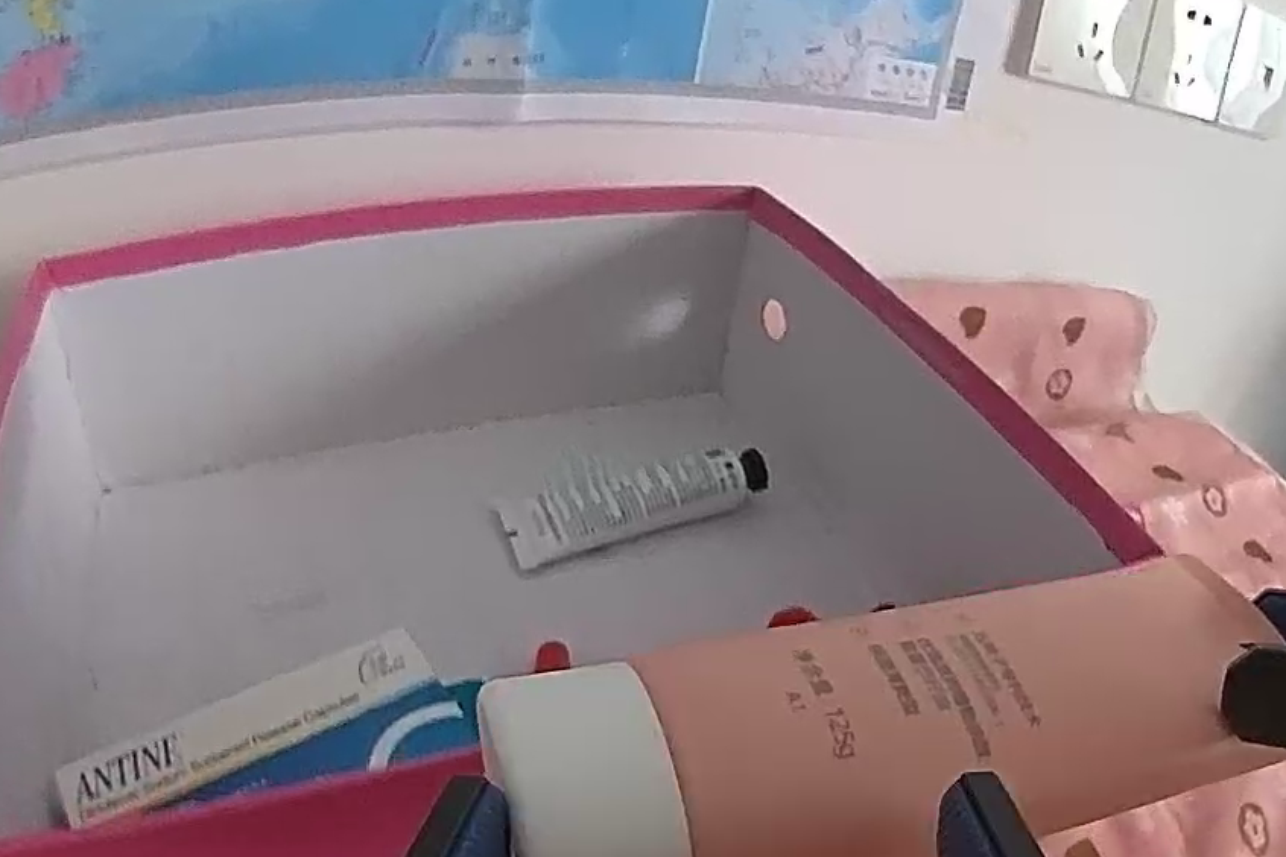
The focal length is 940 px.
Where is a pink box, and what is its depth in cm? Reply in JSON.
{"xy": [11, 549], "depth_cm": 19.3}
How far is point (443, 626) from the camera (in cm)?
30.2
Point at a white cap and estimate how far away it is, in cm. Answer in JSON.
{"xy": [589, 800], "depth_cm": 11.5}
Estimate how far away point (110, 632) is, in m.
0.270
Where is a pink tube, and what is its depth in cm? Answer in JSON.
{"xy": [923, 739], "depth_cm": 13.0}
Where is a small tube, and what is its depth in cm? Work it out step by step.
Position in the image: (634, 496)
Endpoints: (503, 534), (762, 454)
Apparent size = √((762 - 503)² + (534 - 454)²) = 271 px
Physical size ≈ 10.5 cm
Depth = focal length · physical size / apparent size = 940 · 10.5 / 271 = 36.4 cm
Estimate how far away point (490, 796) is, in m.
0.110
